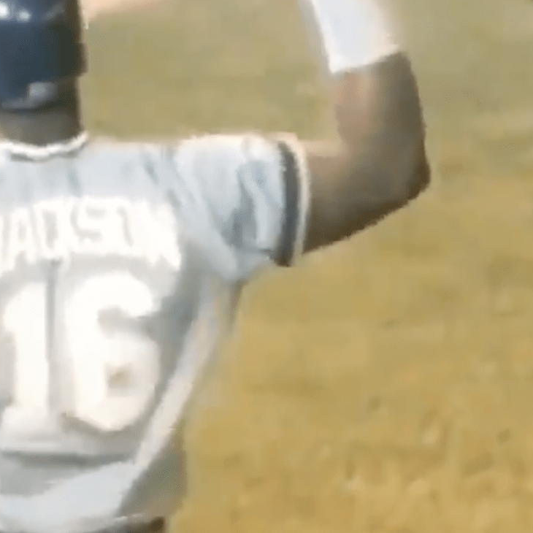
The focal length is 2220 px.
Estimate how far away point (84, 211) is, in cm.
315.2
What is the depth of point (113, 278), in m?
3.16
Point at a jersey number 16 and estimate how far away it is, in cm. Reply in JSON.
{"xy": [80, 356], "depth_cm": 318.3}
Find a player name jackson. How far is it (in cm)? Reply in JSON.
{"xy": [82, 232], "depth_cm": 314.7}
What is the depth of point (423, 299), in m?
4.17
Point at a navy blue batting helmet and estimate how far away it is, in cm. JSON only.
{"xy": [11, 28], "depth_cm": 313.3}
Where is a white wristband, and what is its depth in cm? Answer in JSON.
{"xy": [347, 13], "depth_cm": 318.8}
